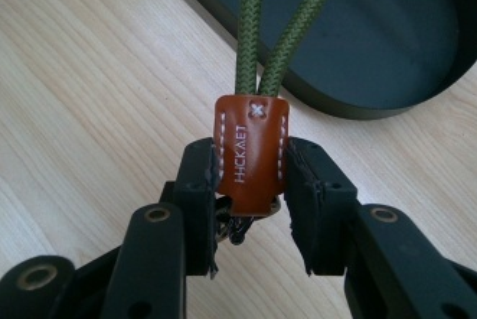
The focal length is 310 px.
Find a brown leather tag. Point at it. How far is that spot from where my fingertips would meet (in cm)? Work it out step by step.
Where the fingertips would meet: at (249, 163), depth: about 11.2 cm
Brown leather tag: at (251, 116), depth: about 8.4 cm
Ahead = object depth - fingertip depth = 8.4 - 11.2 = -2.8 cm
Right of the fingertips: about -0.2 cm
Down from the fingertips: about -1.4 cm
Total distance = sqrt(ahead^2 + right^2 + down^2) = sqrt((-2.8)^2 + (-0.2)^2 + (-1.4)^2) = 3.1 cm
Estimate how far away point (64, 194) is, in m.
0.219
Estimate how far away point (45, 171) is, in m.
0.222
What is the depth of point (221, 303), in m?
0.203
